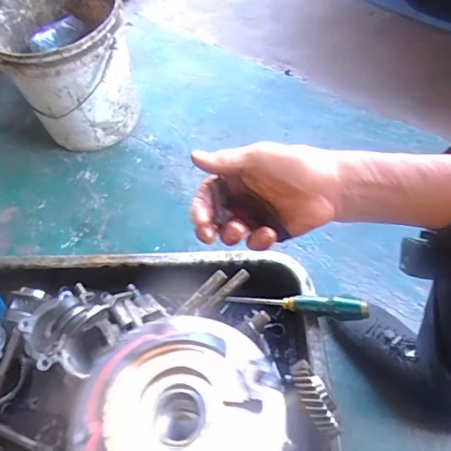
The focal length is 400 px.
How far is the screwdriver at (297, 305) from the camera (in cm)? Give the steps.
Edges: (227, 297), (367, 318)
Physical span parallel to the image plane ≈ 22.4 cm
Span in pixels = √((367 - 227)² + (318 - 297)²) = 142 px
Distance from the camera = focal length × physical span / span in pixels = 400 × 22.4 / 142 = 63.1 cm
